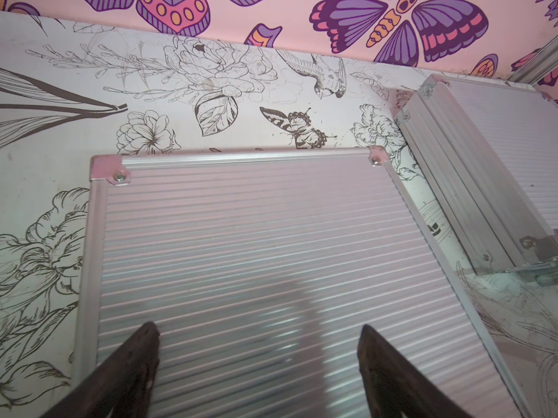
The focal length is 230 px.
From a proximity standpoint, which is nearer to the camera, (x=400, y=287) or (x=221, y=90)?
(x=400, y=287)

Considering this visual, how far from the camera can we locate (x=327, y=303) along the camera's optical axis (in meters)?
0.12

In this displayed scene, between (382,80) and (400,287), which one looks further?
(382,80)

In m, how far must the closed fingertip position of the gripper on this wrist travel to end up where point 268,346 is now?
0.02

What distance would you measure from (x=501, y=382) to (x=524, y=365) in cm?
13.0

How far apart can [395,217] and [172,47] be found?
301 mm

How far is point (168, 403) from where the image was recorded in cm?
9.0

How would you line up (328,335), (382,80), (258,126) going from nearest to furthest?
(328,335)
(258,126)
(382,80)

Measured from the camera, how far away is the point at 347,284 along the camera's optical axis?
0.438ft

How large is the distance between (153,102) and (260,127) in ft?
0.37

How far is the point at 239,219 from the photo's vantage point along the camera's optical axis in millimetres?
131

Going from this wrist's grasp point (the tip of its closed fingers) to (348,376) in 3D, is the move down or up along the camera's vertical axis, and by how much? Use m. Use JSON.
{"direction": "down", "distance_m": 0.024}

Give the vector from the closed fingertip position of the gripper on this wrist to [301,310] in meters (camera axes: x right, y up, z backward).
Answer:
(0.019, 0.001, -0.024)

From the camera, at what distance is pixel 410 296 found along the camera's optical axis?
142 millimetres

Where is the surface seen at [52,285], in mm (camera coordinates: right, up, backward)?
(-145, -46, -138)

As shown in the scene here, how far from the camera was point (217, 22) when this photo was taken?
320 millimetres

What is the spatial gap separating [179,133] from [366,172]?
172mm

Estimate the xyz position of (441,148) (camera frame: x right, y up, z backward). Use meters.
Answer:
(0.181, 0.064, -0.280)

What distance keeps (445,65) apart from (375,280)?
0.54 m

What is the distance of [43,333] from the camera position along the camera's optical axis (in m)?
0.13

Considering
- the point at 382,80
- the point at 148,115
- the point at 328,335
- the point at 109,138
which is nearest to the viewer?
the point at 328,335

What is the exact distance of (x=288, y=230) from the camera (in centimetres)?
13.8

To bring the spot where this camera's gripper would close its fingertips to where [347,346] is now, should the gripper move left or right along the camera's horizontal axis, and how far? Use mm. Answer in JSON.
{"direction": "right", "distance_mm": 41}

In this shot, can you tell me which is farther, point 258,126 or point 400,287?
point 258,126

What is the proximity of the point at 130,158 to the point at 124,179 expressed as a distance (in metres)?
0.01

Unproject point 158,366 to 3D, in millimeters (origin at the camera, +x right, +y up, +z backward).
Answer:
(-49, -61, -93)

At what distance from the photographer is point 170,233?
0.380ft
